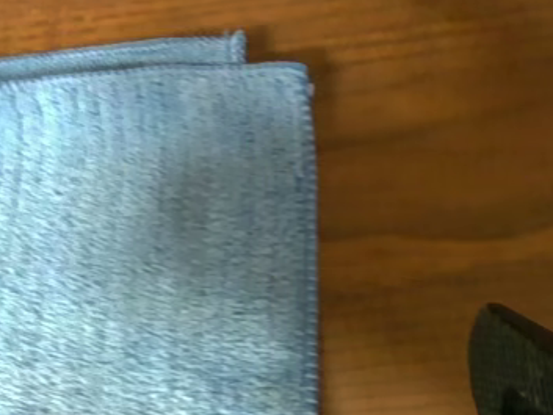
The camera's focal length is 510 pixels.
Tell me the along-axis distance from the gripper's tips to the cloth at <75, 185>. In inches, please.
3.3 in.
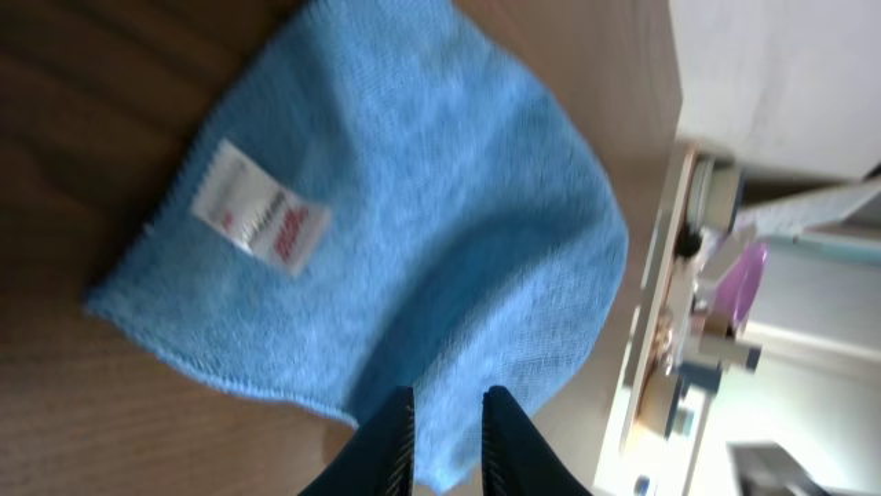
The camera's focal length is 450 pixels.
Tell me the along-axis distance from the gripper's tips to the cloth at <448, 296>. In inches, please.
3.4 in.
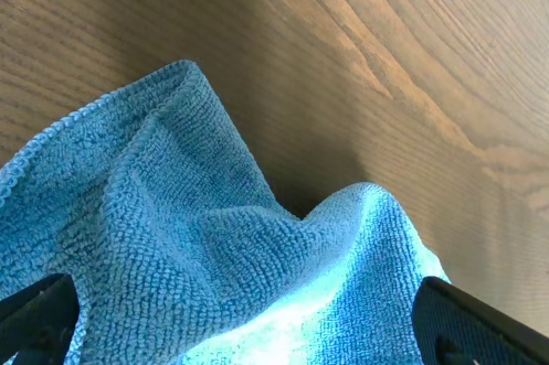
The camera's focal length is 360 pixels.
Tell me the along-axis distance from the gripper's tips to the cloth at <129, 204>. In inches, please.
1.0 in.
